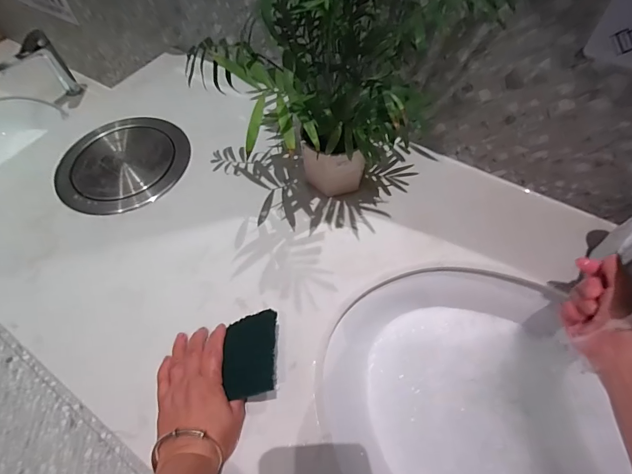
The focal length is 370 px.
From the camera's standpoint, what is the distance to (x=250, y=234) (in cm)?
56.4

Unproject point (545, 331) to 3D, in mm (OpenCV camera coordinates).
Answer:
(339, 141, 538)

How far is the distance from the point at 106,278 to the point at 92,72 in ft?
3.202

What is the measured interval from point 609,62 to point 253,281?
1.627ft

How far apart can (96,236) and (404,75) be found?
52.8 cm

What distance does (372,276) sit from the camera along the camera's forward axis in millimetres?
515

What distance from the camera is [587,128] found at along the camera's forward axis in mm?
473

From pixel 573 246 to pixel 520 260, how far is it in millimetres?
80

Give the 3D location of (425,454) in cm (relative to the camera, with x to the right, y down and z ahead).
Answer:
(14.2, 28.1, 46.3)

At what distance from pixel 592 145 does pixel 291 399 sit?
500 mm

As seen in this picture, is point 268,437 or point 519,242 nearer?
point 268,437

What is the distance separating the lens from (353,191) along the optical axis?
0.597 metres

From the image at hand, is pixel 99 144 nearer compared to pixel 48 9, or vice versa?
pixel 99 144

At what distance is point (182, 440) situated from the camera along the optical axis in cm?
37.4

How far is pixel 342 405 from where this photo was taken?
45.8cm

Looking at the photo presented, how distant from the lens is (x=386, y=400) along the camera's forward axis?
1.629 feet

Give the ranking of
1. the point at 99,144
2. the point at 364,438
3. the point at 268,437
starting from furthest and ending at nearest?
the point at 99,144
the point at 364,438
the point at 268,437

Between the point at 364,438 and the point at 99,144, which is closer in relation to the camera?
the point at 364,438

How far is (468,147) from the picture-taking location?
0.593 meters

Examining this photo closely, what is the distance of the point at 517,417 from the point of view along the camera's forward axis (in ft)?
1.622

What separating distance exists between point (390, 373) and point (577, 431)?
253mm

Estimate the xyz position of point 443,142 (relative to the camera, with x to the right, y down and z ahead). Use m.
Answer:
(0.209, -0.153, 0.614)

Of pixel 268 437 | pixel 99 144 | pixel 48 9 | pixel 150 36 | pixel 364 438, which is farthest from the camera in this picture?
pixel 48 9
